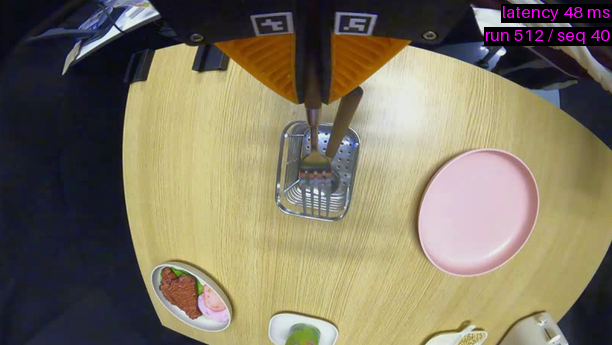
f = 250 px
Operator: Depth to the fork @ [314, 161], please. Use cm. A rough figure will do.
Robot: 19
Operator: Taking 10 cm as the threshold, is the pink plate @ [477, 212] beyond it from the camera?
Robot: Yep
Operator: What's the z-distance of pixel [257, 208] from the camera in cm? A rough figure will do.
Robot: 35
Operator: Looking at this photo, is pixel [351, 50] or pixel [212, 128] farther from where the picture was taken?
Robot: pixel [212, 128]
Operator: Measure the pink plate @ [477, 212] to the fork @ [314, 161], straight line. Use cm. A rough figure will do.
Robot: 27
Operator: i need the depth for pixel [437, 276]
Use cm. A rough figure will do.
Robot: 33
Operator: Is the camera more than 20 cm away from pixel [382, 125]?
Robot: Yep
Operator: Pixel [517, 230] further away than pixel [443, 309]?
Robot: Nope
